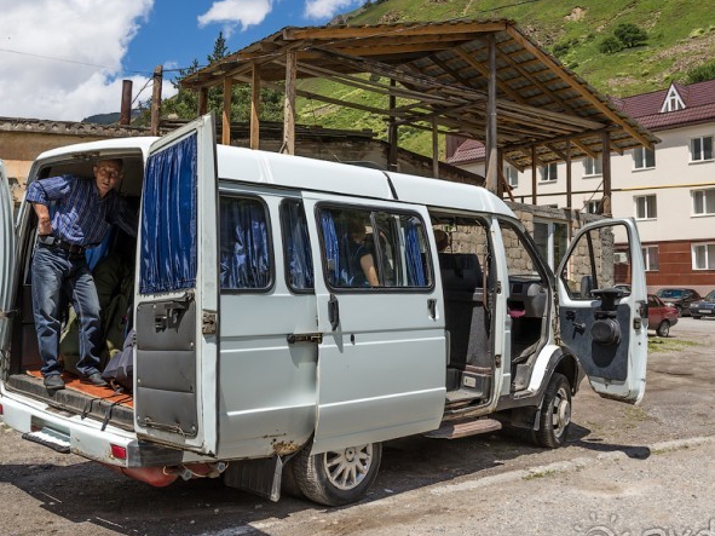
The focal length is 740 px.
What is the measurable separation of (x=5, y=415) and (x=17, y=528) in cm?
86

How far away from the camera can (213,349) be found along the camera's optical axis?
3.84 metres

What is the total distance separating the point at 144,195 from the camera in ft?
14.3

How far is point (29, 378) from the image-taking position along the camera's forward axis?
5.34 metres

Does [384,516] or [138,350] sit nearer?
[138,350]

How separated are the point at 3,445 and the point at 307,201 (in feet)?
13.2

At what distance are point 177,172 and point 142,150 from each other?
0.58 meters

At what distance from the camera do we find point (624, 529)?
16.3 ft

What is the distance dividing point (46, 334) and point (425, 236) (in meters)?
2.92

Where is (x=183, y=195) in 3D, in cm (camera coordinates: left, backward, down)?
(97, -404, -40)

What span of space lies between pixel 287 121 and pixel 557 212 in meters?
8.62

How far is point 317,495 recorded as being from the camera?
5.00 metres

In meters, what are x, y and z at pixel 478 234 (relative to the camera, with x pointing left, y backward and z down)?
(-1.08, -6.68, -0.31)

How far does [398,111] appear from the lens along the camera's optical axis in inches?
588

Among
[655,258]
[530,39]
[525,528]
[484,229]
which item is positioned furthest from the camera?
[655,258]

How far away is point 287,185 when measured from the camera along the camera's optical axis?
477cm

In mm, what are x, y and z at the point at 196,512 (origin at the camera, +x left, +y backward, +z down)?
(1095, -4978, 1660)

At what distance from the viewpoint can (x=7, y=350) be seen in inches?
213

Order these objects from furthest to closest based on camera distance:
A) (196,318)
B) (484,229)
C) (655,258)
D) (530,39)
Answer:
(655,258) > (530,39) > (484,229) > (196,318)

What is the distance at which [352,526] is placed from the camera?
480 cm

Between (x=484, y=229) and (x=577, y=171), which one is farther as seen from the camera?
(x=577, y=171)

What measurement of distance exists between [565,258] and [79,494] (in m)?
5.16

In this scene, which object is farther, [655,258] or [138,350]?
[655,258]
